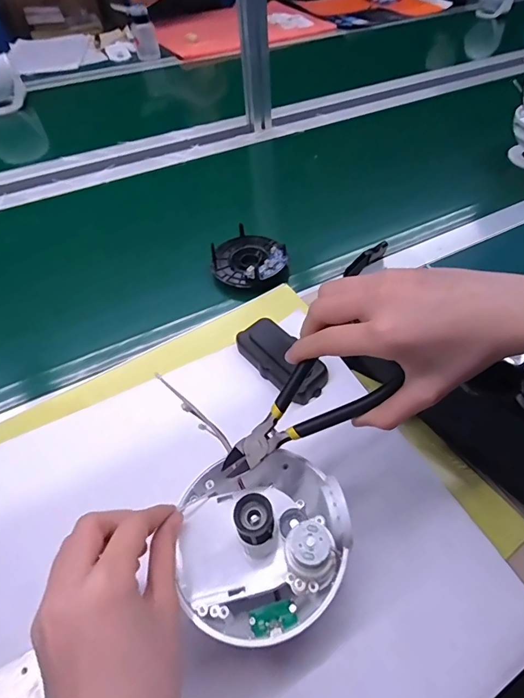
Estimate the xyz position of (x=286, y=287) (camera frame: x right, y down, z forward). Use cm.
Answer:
(3.2, -7.8, 51.4)

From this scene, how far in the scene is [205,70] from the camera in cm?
135.6

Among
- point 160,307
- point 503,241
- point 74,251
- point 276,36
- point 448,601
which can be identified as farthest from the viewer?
point 276,36

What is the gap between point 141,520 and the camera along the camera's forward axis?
25.5 centimetres

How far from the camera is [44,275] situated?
887 mm

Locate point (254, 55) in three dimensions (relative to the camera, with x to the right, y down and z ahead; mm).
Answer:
(-13, -531, 706)

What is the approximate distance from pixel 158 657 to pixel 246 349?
0.277 m

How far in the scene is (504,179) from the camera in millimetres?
753

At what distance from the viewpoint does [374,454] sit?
36.1 centimetres

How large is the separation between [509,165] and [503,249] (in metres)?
0.210

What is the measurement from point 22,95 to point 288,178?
24.29 inches

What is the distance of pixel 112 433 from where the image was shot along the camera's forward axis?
0.442 metres

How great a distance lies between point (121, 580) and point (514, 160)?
0.861 m

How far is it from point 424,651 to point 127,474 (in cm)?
29.9

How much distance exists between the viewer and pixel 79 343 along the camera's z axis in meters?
0.935

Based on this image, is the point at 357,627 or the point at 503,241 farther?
the point at 503,241

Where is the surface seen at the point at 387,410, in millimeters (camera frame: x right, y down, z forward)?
(80, 38, 259)

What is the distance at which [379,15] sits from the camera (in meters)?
1.335

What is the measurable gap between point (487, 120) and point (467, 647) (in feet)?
2.621

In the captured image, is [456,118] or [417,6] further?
[417,6]

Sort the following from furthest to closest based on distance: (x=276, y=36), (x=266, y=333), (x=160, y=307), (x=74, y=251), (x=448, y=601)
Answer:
(x=276, y=36), (x=160, y=307), (x=74, y=251), (x=266, y=333), (x=448, y=601)

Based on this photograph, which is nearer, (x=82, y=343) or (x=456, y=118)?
(x=456, y=118)

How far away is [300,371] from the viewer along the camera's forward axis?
0.924 ft
